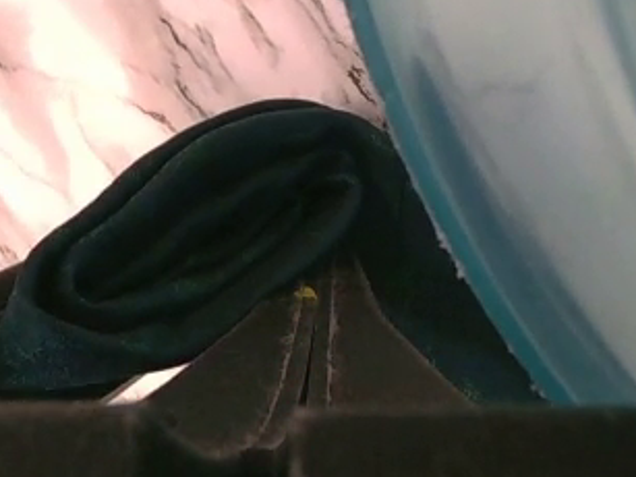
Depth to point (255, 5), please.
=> 15.4 cm from the camera.
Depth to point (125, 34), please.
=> 17.6 cm from the camera.
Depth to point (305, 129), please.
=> 13.4 cm from the camera.
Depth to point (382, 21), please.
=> 13.7 cm from the camera.
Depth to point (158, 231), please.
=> 11.7 cm from the camera.
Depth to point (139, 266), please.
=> 11.5 cm from the camera.
